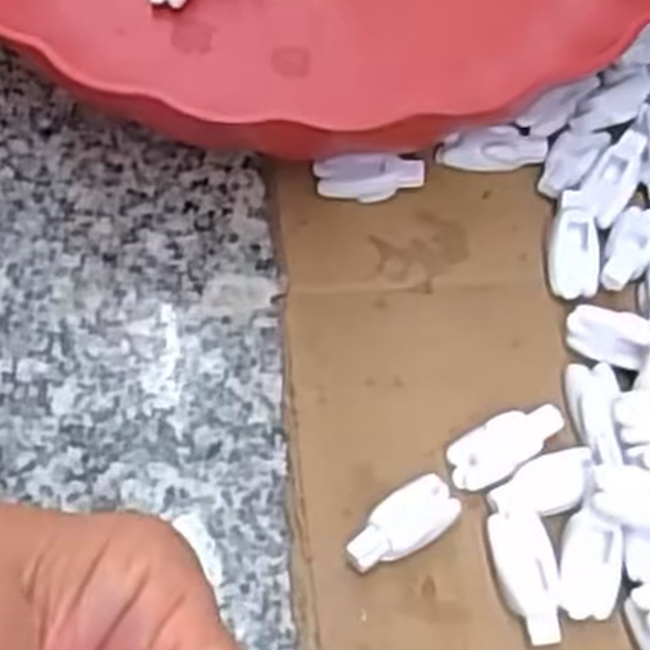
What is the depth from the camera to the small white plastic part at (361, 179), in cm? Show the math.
Edge pixels: (314, 178), (425, 178)
Physical size across the view ≈ 3.0 cm
Size in pixels = 425 - 314 = 111 px
Focal length ≈ 1090 px
Depth = focal length · physical size / size in pixels = 1090 · 3.0 / 111 = 29.5 cm
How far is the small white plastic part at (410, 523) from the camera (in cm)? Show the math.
Edge pixels: (348, 562), (454, 492)
Physical size across the view ≈ 2.9 cm
Size in pixels = √((454 - 348)² + (562 - 492)²) = 127 px
Depth = focal length · physical size / size in pixels = 1090 · 2.9 / 127 = 24.9 cm
